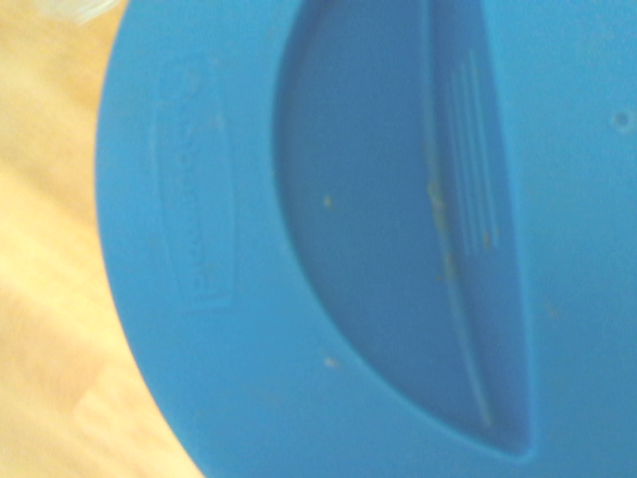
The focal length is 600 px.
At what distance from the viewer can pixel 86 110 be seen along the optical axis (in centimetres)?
37.7

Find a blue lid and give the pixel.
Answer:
(349,249)

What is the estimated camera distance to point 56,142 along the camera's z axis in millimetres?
375

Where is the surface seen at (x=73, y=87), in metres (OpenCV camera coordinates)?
(-0.152, -0.090, 0.376)

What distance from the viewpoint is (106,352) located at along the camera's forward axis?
0.383 m

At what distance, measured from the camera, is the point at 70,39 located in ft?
1.225

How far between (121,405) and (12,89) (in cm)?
20.6

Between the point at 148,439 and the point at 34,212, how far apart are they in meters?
0.159

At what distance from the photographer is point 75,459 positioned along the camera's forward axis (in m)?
0.379

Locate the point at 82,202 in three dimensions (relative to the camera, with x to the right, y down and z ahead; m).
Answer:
(-0.148, -0.019, 0.379)

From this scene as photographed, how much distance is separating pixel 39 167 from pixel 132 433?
17.6 cm

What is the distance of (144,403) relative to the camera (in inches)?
15.29

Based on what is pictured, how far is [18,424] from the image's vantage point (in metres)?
0.374

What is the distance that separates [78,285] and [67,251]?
22mm

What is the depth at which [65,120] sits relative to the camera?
1.232 ft
